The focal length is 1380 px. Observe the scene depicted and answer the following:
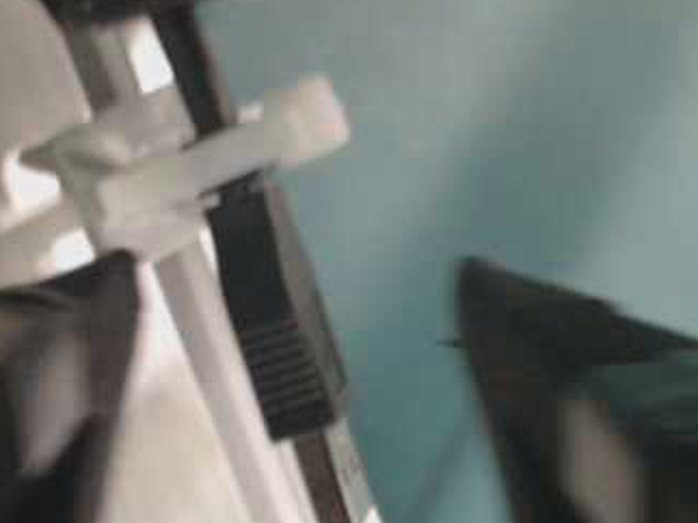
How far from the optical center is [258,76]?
0.22 meters

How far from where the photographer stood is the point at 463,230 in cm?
23.9

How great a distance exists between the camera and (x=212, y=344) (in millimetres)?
181

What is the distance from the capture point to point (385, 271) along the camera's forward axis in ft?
0.75

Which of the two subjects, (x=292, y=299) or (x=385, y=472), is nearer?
(x=292, y=299)

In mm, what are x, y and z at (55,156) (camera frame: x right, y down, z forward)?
(-36, -13, 168)

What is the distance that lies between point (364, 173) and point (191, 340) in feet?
0.20

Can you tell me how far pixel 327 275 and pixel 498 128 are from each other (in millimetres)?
45

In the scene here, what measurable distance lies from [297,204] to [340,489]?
81 millimetres

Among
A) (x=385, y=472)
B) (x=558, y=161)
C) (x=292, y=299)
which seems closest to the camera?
(x=292, y=299)

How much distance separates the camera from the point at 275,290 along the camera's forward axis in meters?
0.14

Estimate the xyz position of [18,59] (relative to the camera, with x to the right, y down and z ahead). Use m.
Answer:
(-0.041, -0.025, 0.171)

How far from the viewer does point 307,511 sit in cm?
18.5

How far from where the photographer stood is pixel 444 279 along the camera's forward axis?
0.23m

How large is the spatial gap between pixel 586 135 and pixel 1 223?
4.95 inches

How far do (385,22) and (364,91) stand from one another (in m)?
0.01

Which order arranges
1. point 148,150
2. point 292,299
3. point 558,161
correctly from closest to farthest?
point 292,299
point 148,150
point 558,161

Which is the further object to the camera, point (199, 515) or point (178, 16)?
point (199, 515)

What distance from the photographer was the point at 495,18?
248 mm

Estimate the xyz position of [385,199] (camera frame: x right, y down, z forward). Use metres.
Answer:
(0.006, -0.010, 0.231)

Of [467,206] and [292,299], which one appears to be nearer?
[292,299]

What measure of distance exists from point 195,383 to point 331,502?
3.7cm

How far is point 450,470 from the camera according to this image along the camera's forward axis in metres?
0.23
